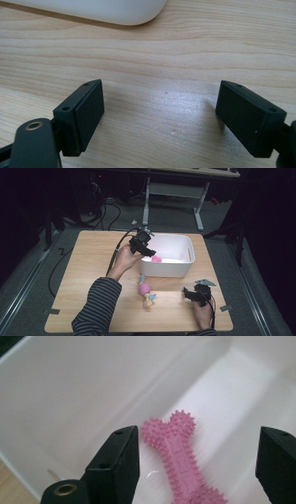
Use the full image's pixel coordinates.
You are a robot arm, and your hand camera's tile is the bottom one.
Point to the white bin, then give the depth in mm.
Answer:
(75,375), 213 mm

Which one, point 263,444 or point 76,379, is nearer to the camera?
point 263,444

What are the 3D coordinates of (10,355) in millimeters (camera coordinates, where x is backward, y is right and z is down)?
(-159, -82, -38)

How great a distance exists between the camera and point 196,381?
0.977 feet

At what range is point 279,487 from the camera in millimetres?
81

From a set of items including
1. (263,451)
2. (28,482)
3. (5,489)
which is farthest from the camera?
(5,489)

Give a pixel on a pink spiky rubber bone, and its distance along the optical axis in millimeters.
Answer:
[184,468], 229 millimeters

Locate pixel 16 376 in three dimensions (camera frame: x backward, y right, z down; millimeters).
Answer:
(-169, -84, -28)

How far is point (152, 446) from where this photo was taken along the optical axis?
270mm

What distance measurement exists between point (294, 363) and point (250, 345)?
0.06 m

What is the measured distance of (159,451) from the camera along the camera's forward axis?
267 millimetres

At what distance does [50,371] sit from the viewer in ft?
0.63

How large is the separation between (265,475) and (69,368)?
16.8 cm

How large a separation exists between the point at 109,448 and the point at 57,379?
13.4 cm

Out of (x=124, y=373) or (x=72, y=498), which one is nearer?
(x=72, y=498)

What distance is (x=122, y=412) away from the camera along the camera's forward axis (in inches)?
11.29

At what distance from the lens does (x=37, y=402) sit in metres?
0.19

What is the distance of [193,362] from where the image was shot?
307 mm
